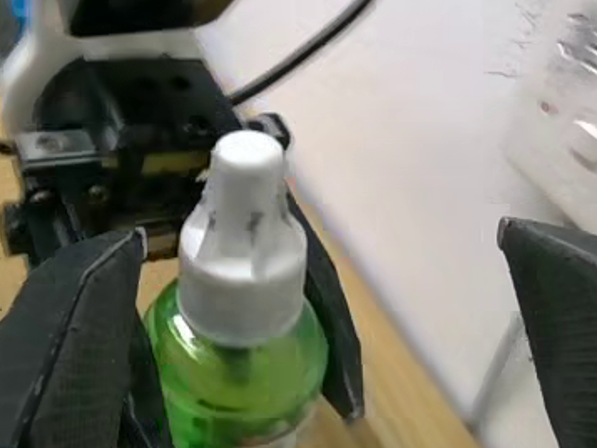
Relative to the camera, pixel x=382, y=273 sits at a depth of 0.485 metres.
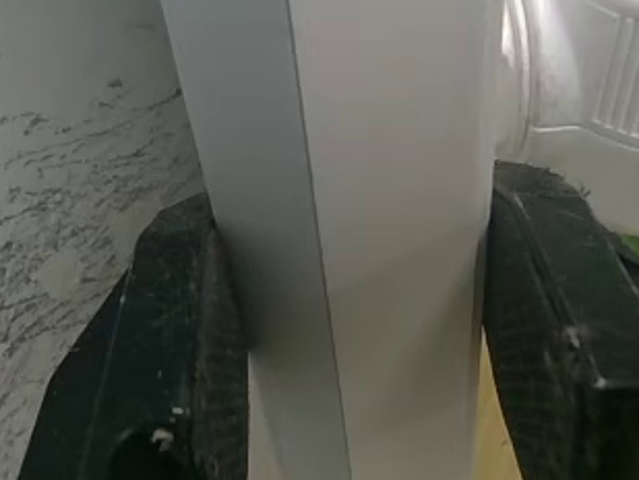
Relative to the camera, pixel x=580, y=207 sits at a depth of 0.083 metres.
